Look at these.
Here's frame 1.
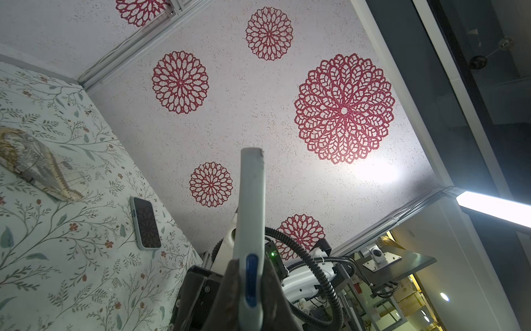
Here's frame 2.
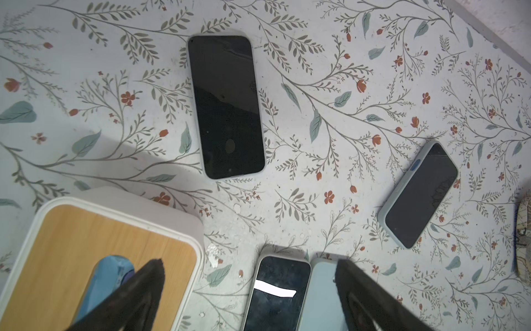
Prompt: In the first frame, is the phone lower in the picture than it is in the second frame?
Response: Yes.

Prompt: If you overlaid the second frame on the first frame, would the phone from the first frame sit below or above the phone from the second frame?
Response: Below.

